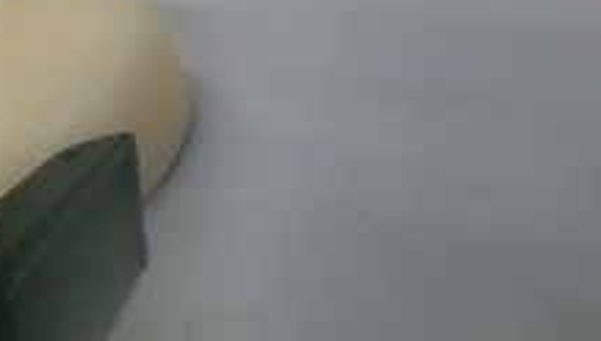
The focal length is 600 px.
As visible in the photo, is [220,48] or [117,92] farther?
[220,48]

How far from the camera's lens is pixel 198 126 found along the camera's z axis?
0.173 metres

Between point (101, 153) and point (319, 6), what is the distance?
0.112 metres

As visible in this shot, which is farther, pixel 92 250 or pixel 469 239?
pixel 469 239

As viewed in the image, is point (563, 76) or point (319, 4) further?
point (319, 4)

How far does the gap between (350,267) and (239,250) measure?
2.8 cm

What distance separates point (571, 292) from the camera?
5.17 inches

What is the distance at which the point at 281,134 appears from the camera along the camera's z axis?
166mm

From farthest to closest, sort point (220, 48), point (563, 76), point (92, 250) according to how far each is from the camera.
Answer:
point (220, 48) → point (563, 76) → point (92, 250)

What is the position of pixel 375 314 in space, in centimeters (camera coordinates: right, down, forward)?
(1.7, 3.2, 13.8)

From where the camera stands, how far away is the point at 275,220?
0.506 feet

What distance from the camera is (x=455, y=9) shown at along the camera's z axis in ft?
0.569

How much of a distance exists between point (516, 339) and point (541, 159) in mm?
45

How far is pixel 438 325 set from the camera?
13.4 cm

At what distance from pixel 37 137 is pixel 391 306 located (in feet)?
0.285

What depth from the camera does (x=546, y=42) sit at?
162 millimetres

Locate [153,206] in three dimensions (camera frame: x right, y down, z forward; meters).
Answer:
(-0.038, 0.009, 0.163)

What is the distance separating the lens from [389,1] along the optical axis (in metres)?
0.180

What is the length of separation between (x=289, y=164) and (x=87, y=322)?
0.086 metres

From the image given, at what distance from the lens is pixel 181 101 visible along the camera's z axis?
15.6cm

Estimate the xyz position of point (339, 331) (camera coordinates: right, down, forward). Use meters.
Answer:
(0.009, 0.036, 0.138)

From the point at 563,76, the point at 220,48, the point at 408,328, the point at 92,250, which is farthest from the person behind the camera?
the point at 220,48

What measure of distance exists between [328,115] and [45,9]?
0.077m
